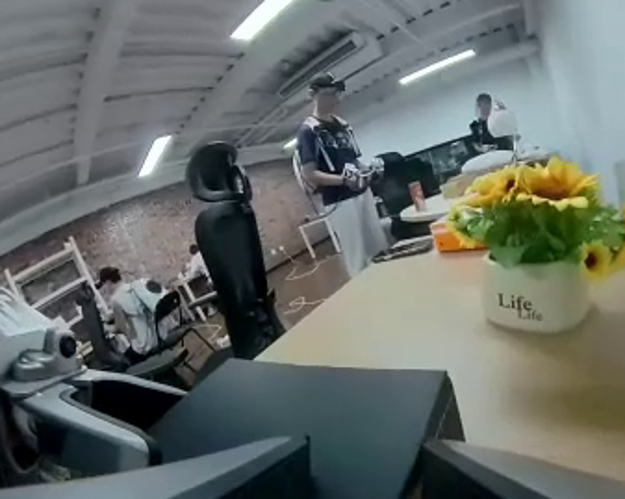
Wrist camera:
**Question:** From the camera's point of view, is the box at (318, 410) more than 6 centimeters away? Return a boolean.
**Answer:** true

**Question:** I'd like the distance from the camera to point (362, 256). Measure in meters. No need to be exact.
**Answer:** Looks like 2.05 meters.

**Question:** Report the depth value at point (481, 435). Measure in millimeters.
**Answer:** Somewhere near 151 millimeters.

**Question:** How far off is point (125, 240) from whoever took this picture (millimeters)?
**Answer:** 4493 millimeters.

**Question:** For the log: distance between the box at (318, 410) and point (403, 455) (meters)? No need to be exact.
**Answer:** Close to 0.05 meters.

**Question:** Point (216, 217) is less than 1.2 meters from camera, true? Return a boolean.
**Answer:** true

